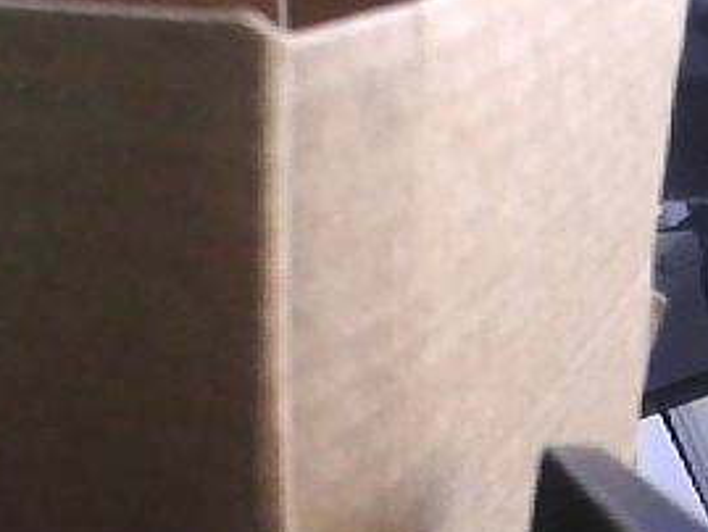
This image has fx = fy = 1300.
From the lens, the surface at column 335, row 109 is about 8.9 cm away.
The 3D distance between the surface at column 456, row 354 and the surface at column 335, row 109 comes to 3.8 cm.
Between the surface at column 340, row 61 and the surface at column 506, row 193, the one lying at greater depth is the surface at column 506, row 193.
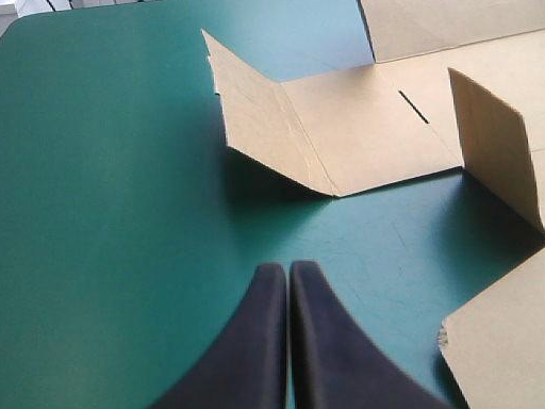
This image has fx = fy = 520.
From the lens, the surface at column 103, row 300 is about 35.0 cm away.
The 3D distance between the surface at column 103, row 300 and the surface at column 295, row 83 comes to 28.2 cm.
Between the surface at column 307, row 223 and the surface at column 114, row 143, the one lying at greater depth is the surface at column 114, row 143.
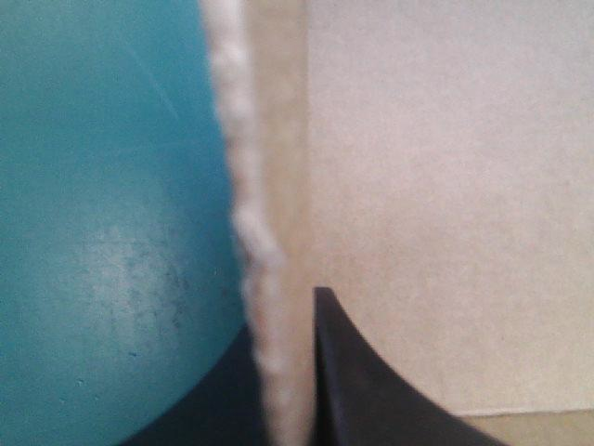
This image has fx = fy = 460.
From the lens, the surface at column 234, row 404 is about 6.8 cm away.
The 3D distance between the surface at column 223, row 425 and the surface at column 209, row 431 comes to 0.2 cm.
